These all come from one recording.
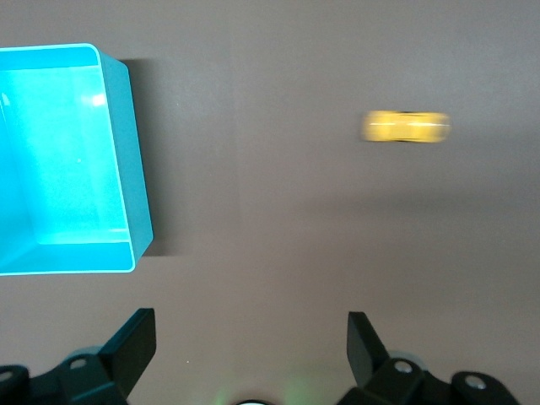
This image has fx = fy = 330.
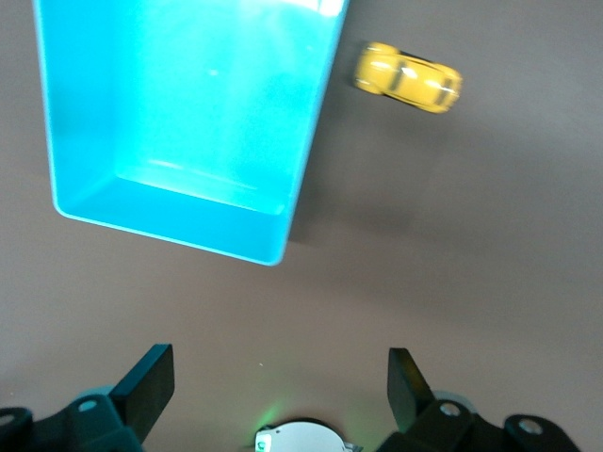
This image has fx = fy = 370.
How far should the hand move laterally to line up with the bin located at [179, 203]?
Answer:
About 14.3 centimeters left, I think.
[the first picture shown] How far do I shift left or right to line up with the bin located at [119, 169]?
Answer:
Just about 21.0 centimeters left.
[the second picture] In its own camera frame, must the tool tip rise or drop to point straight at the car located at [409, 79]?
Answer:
Up.
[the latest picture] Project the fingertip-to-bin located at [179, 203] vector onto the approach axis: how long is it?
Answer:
The bin located at [179, 203] is 28.8 centimeters ahead.
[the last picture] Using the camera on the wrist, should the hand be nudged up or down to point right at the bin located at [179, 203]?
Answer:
Up.
